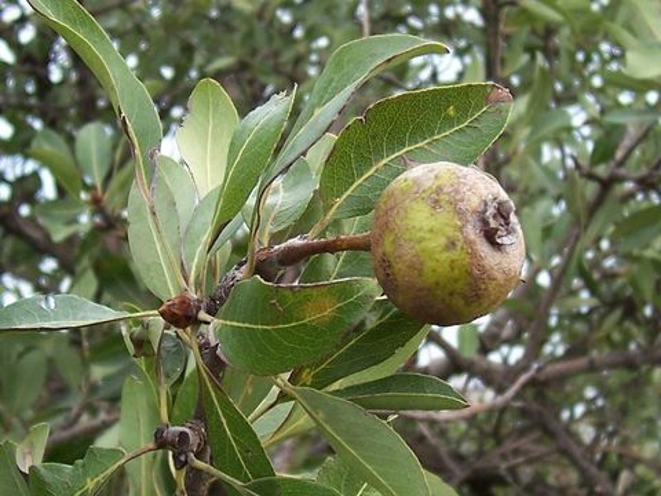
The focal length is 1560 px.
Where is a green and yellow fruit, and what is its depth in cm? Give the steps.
Pixel: (446, 243)
Opposite edges: (427, 164), (466, 321)
Size in pixels = sqrt((466 - 427)**2 + (321 - 164)**2) = 162 px
Physical size ~ 2.6 cm
Distance from the camera = focal length * physical size / size in pixels = 1560 * 2.6 / 162 = 25.0 cm
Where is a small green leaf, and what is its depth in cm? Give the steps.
Pixel: (408, 139)
Opposite edges: (321, 189), (506, 90)
Size in pixels = sqrt((506 - 321)**2 + (189 - 90)**2) = 210 px
Physical size ~ 3.7 cm
Distance from the camera = focal length * physical size / size in pixels = 1560 * 3.7 / 210 = 27.5 cm
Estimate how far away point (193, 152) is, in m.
0.329
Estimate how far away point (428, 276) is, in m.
0.249
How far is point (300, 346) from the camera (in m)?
0.259
